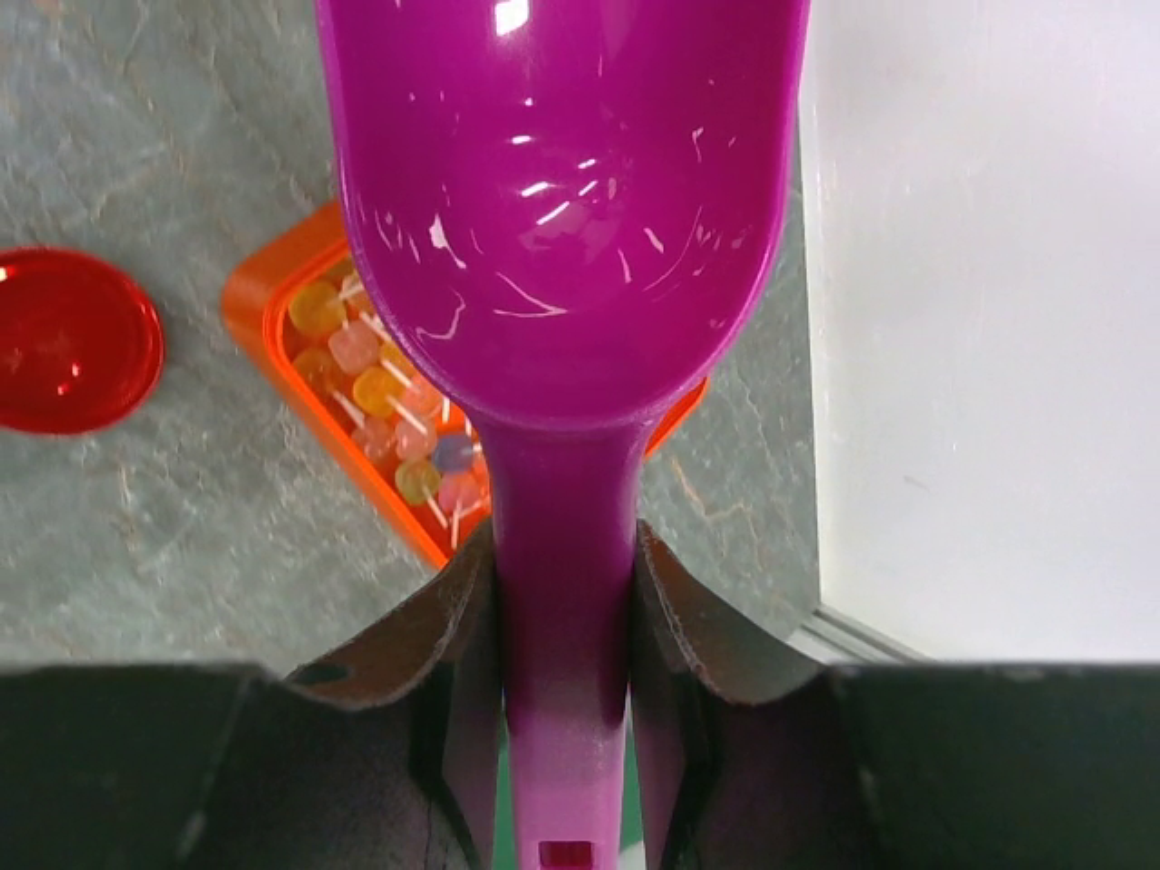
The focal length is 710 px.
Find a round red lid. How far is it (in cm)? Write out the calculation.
Position in the image: (82, 343)
Opposite edges: (81, 254), (81, 432)
Size in the image = 432 - 254 = 178 px
True size ≈ 6.2 cm
Distance from the camera = focal length · true size / size in the image = 710 · 6.2 / 178 = 24.7 cm
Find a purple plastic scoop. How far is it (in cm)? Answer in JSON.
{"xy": [562, 167], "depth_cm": 9.2}
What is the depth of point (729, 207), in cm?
9.4
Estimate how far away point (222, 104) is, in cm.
26.0
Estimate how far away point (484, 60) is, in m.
0.088
